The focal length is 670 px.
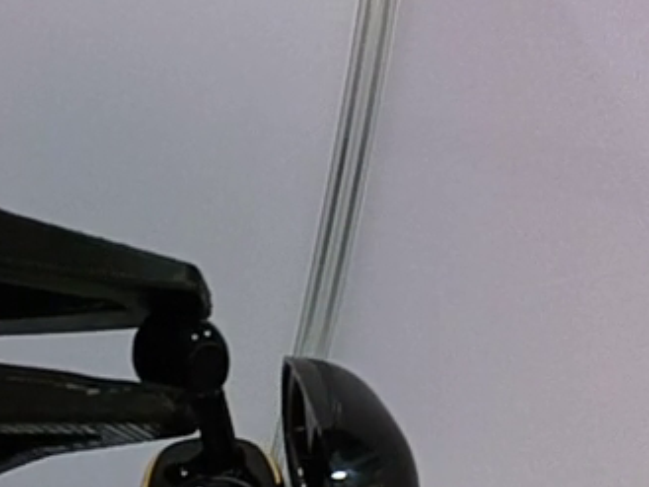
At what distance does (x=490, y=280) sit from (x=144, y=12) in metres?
0.405

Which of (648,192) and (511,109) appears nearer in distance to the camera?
(648,192)

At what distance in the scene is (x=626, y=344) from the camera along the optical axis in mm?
534

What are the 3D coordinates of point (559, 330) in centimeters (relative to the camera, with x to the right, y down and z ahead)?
(21.3, 7.5, 58.2)

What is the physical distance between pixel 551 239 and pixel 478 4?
0.248 metres

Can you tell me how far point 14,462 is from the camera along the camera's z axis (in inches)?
4.31

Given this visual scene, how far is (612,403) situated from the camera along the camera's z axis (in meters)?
0.539

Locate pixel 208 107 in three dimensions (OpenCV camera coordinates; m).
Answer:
(-0.110, -0.132, 0.633)

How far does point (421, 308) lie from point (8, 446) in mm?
616

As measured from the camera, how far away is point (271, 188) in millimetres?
708

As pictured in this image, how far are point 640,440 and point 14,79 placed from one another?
603mm

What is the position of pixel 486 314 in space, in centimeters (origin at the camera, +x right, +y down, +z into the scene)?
(15.8, 6.7, 64.2)

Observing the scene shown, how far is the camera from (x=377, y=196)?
750 mm

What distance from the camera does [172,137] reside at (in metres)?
0.616

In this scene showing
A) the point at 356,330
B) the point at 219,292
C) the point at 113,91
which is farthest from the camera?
the point at 356,330

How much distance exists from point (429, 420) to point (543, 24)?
0.409 m

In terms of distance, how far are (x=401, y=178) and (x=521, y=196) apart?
0.497 ft

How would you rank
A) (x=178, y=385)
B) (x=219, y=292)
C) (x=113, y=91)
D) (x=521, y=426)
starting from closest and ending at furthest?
1. (x=178, y=385)
2. (x=113, y=91)
3. (x=521, y=426)
4. (x=219, y=292)

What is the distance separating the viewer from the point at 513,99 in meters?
0.623

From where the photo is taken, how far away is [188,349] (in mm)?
100

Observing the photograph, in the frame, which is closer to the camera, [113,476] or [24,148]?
[24,148]

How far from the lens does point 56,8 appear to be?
1.674ft
